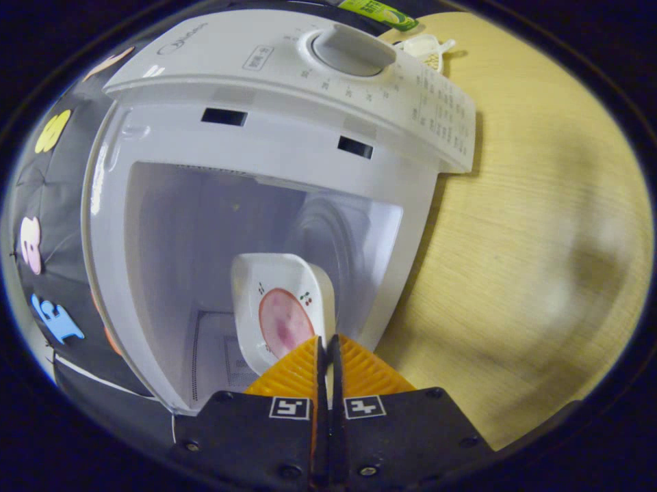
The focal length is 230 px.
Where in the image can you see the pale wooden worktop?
(531,225)

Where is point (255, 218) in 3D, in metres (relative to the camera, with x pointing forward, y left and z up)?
(0.398, 0.138, 0.060)

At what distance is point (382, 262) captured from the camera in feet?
0.57

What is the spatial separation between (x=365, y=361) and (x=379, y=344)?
136 millimetres

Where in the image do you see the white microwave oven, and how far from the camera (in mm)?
(264,206), 397 mm

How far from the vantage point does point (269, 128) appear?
9.6 centimetres

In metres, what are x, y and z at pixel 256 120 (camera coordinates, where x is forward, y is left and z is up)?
(0.091, 0.036, 0.074)

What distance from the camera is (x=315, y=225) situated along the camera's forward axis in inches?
11.76

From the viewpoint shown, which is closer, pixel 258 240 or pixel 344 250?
pixel 344 250

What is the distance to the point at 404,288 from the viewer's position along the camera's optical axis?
20.5 cm

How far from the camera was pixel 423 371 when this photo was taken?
159 millimetres

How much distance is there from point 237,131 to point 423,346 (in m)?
0.23

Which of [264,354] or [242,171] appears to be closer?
[242,171]

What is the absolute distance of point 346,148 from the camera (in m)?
0.12

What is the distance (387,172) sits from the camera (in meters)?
0.14

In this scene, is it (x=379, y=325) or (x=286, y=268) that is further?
(x=379, y=325)

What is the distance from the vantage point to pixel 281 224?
0.42 m

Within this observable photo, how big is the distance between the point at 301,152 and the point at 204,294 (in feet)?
1.30

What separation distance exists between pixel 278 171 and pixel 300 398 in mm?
120
